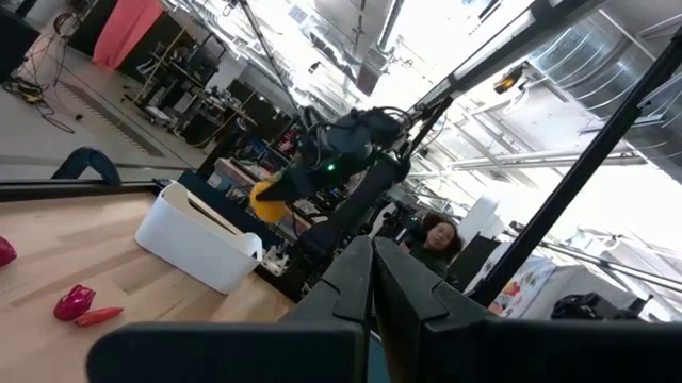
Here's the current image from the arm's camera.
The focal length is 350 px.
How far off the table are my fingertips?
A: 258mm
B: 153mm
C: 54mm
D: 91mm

A

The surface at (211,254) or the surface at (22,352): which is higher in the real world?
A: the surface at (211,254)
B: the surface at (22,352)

A

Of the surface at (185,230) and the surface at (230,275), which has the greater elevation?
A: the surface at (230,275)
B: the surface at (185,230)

B

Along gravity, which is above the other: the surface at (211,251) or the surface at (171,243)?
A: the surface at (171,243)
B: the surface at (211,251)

B

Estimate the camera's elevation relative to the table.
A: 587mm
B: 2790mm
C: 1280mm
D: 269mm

D

